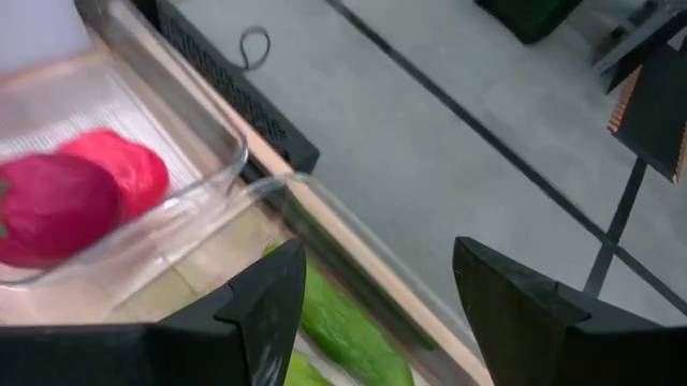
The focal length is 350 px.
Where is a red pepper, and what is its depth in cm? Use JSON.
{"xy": [60, 194], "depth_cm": 17.8}
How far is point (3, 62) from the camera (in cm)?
29.6
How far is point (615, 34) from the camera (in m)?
2.55
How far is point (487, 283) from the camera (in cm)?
8.4
